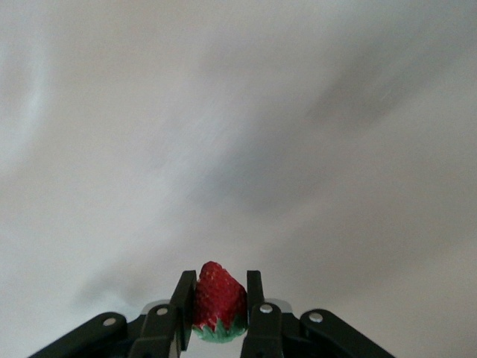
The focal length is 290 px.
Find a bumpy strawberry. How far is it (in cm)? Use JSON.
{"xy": [218, 300], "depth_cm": 13.8}
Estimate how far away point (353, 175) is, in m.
0.254
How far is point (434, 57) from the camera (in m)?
0.195
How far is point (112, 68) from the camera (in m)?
0.257
